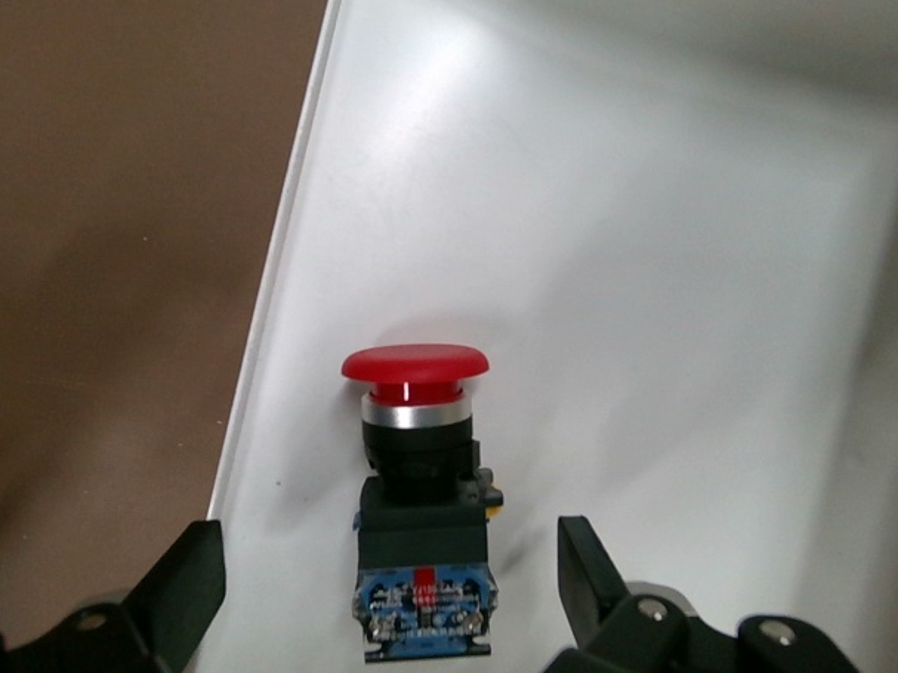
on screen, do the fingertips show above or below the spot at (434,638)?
above
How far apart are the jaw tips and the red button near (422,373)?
around 4.8 centimetres
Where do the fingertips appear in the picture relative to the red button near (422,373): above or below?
below
